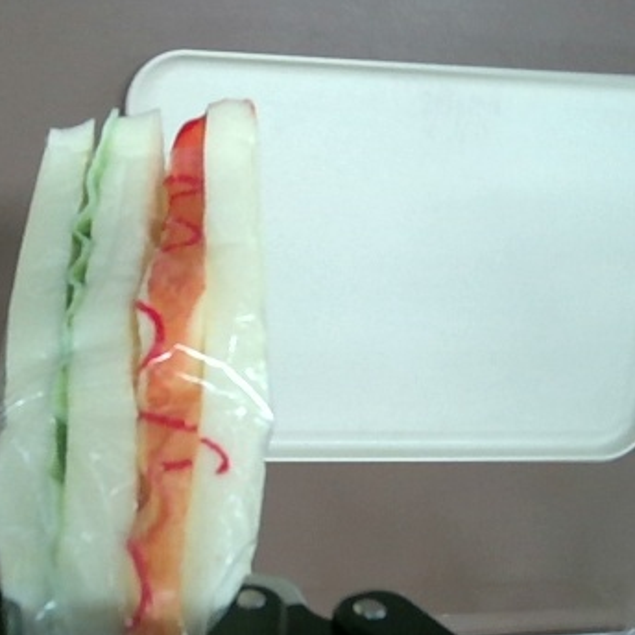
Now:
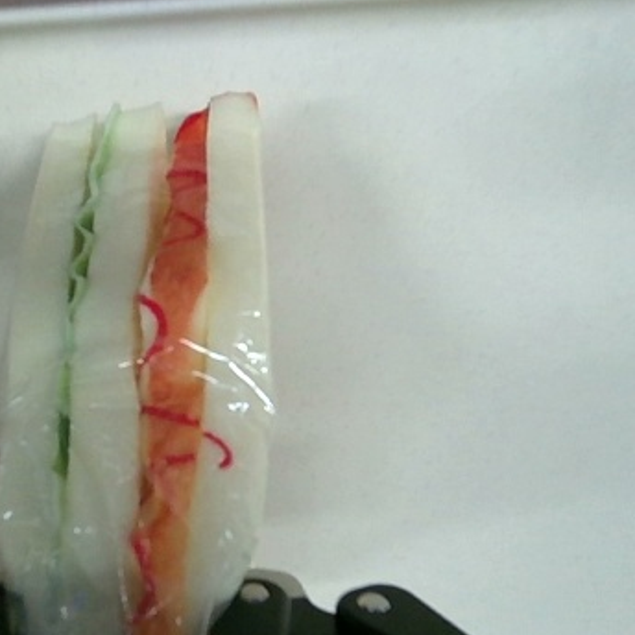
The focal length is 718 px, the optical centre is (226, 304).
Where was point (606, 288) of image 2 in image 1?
[435, 206]
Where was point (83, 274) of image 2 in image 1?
moved
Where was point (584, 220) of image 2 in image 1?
[427, 173]
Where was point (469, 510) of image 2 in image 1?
[367, 311]
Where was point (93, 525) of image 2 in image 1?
moved
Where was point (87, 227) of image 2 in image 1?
moved
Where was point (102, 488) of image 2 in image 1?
moved
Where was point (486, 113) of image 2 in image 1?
[388, 120]
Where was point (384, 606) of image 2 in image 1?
on the gripper
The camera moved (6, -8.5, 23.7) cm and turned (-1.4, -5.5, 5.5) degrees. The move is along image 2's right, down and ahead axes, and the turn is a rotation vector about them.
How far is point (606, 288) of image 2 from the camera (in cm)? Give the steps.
Match in image 1: (435, 206)
Lens distortion: small
Corrected for the turn = (435, 206) rotated by (1.4, 5.5, -5.5) degrees = (501, 161)
Shift in y = 161 - 288 = -127 px
Pixels from centre = 161 - 304 = -143 px
Depth = (focal length × move down - pixels from centre × move ahead) / shift = (718 × (-8.5) - (-143) × 23.7) / (-127) = (-6103 - (-3389.1)) / (-127) = -2713.9 / (-127) = 21.4 cm
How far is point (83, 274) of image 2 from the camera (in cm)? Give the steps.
Match in image 1: it moved, so can't triangulate
Depth ≈ 13.8 cm
